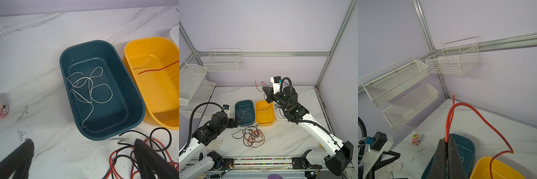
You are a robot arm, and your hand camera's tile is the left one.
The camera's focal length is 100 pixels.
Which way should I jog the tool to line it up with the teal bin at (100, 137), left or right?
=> right
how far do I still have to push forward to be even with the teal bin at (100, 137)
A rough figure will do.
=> about 8 cm
